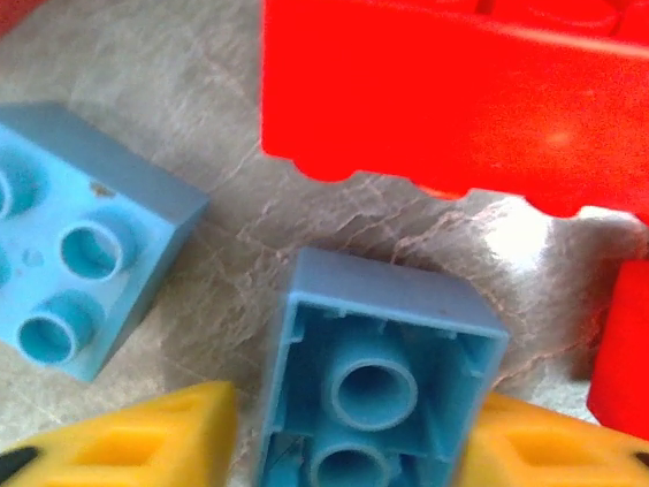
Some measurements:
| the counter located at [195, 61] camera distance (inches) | 2.9 |
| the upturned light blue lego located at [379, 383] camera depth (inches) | 2.8 |
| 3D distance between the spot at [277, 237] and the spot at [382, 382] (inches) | 1.3 |
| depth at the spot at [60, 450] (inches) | 2.5 |
